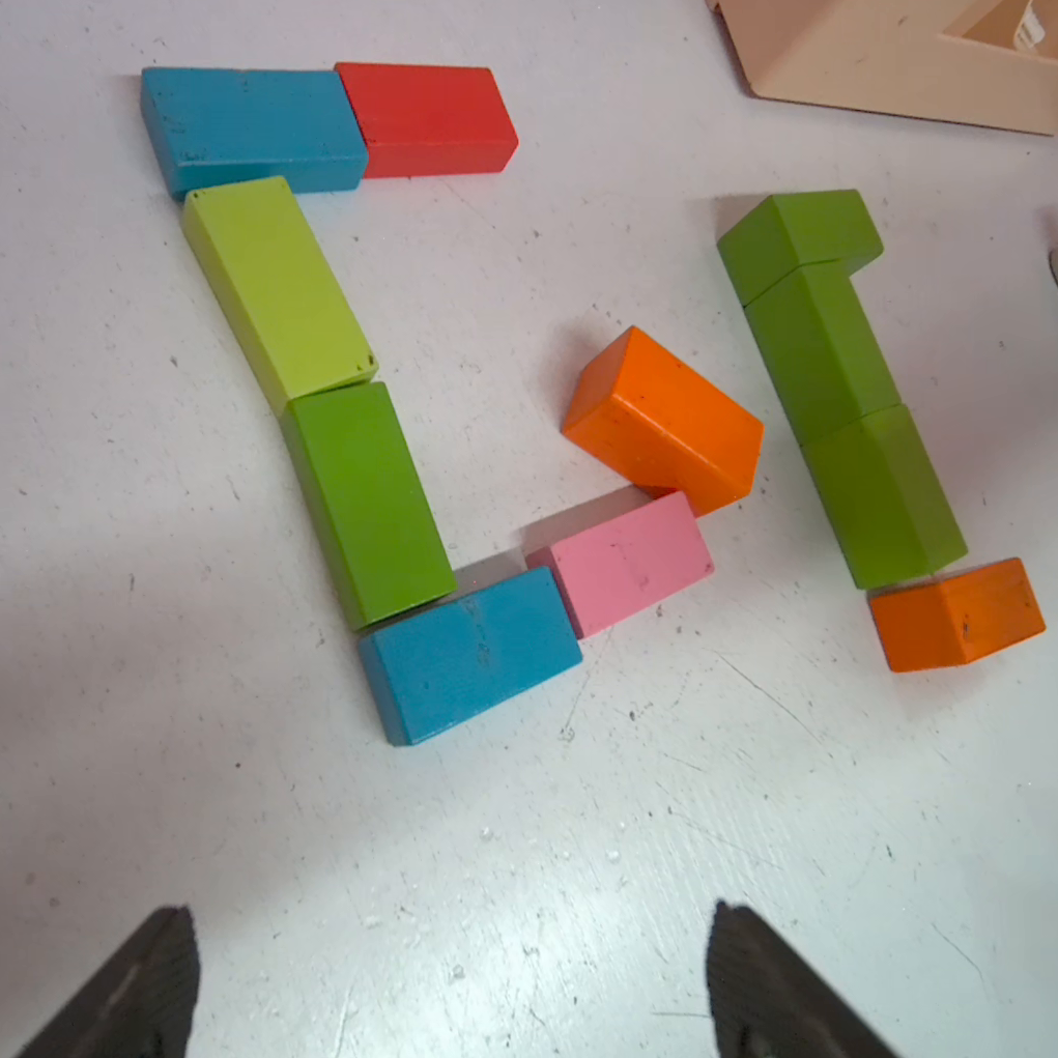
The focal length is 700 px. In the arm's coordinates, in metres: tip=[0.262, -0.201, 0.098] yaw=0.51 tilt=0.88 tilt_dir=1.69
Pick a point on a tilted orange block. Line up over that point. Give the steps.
Tilted orange block: pixel (664, 423)
Where the gripper would land: (297, 882)
Offset right in the image ≈ 0.102 m
Offset up in the image ≈ 0.125 m
Image right, in the arm's axes = (cos(yaw), sin(yaw)) = (cos(0.51), sin(0.51)) = (0.873, 0.488)
Image up, in the arm's axes = (-sin(yaw), cos(yaw)) = (-0.488, 0.873)
Move = offset right × image right + offset up × image up = 0.102 × (0.873, 0.488) + 0.125 × (-0.488, 0.873) = (0.028, 0.159) m
Goal = tip + move = (0.262, -0.201) + (0.028, 0.159) = (0.290, -0.042) m
Distance to move = √(0.028² + 0.159²) = 0.161 m
Lined up already (within 0.02 m)? 0.161 ≥ 0.02, so no
